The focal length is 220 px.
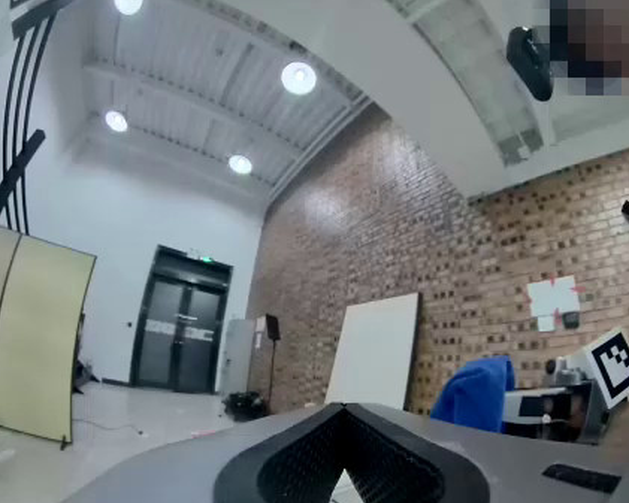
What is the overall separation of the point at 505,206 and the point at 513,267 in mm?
500

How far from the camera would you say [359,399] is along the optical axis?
1.613 meters

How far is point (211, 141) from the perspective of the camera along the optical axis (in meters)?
5.691

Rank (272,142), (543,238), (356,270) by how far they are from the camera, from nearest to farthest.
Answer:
(543,238) → (356,270) → (272,142)

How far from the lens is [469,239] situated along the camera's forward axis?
1.554 meters

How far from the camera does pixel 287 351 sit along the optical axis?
326.5 cm

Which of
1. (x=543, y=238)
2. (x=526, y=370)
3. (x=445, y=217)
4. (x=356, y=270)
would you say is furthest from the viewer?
(x=356, y=270)

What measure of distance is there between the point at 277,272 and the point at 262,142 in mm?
3433

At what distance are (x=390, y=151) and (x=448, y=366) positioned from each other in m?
2.644

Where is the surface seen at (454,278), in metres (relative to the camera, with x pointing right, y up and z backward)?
(1.082, -0.180, -1.548)

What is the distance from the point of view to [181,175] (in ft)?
18.895

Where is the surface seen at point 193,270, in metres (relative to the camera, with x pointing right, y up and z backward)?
(-2.994, -0.403, -5.347)

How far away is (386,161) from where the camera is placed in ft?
9.320

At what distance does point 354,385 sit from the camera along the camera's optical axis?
68.31 inches

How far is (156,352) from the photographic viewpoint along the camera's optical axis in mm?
4275

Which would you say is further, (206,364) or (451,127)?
(206,364)

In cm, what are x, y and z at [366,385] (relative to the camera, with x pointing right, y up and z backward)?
(42.3, -111.4, -163.5)

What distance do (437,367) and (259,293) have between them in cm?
432.5

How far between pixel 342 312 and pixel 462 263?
56.11 inches

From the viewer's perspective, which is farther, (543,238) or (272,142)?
(272,142)

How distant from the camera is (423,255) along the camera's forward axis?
188.0 centimetres

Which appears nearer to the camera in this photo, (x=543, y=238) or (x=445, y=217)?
(x=543, y=238)

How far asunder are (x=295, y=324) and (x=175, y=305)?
3361 mm
